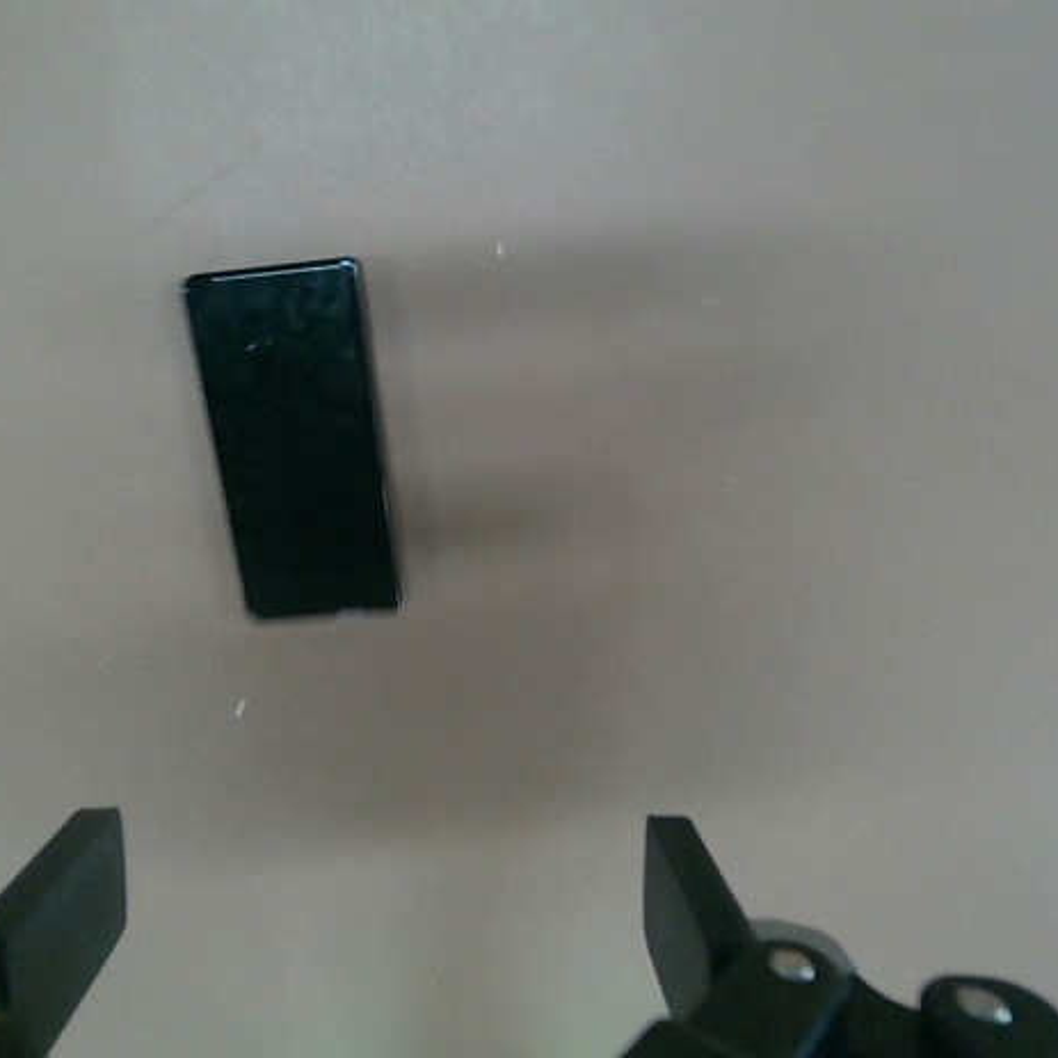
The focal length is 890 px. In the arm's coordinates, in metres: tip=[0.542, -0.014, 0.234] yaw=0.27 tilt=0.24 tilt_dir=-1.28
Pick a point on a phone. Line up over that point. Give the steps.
Phone: at (286, 366)
Going straight down, the gripper lands at: (417, 456)
Offset right in the image ≈ -0.053 m
Offset up in the image ≈ 0.042 m
Image right, in the arm's axes = (cos(yaw), sin(yaw)) = (cos(0.27), sin(0.27)) = (0.964, 0.267)
Image up, in the arm's axes = (-sin(yaw), cos(yaw)) = (-0.267, 0.964)
Move = offset right × image right + offset up × image up = -0.053 × (0.964, 0.267) + 0.042 × (-0.267, 0.964) = (-0.062, 0.026) m
New position = tip + move = (0.542, -0.014) + (-0.062, 0.026) = (0.480, 0.012) m
Length of the move = √((-0.062)² + 0.026²) = 0.067 m
Lined up to begin with (within 0.02 m)? 0.067 ≥ 0.02, so no
